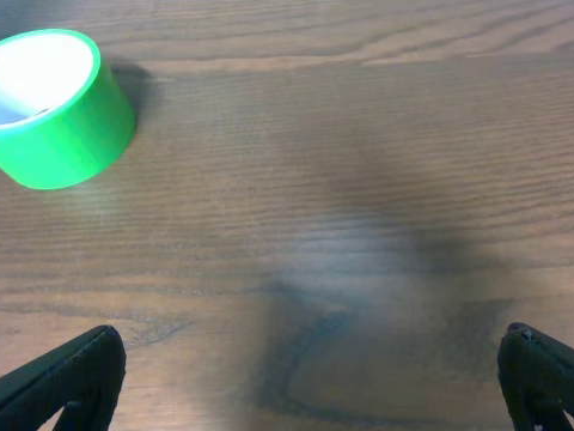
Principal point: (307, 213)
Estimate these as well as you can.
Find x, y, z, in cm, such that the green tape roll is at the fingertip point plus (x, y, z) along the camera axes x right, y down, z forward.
(-18.9, -11.3, 17.1)
